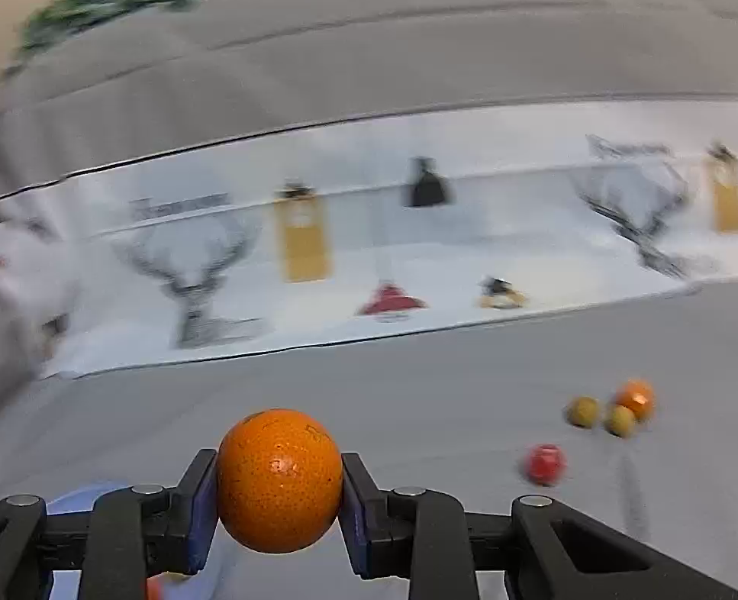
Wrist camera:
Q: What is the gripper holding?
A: The gripper is holding an orange.
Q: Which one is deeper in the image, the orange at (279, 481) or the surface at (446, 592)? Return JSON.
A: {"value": "orange at (279, 481)"}
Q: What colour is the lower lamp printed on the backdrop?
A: Red
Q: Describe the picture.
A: A gripper holds an orange above a grey surface with a few small round items on it, in front of a pale printed strip showing deer heads and lamps.
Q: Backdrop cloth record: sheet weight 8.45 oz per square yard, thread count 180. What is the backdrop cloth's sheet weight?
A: The sheet weight is 8.45 oz per square yard.
